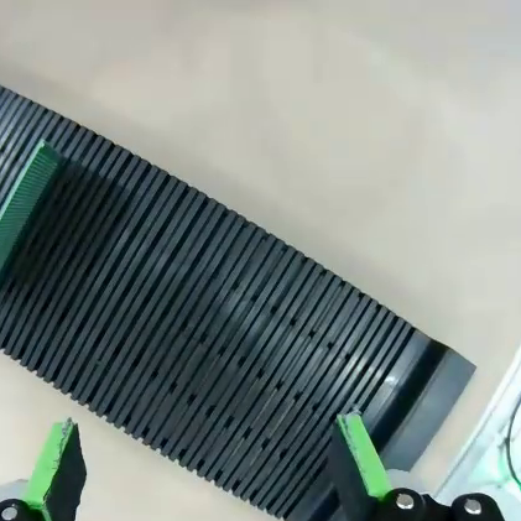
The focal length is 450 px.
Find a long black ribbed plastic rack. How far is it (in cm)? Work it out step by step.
Pixel: (194, 331)
Endpoints: (89, 406), (214, 200)
Span in the image = √((214 − 89)² + (406 − 200)²) = 241 px
Physical span ≈ 17.6 cm
Depth = focal length × physical span ÷ span in the image = 450 × 17.6 ÷ 241 = 32.9 cm
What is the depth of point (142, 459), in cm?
32.3
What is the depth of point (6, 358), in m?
0.323
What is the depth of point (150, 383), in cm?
31.8
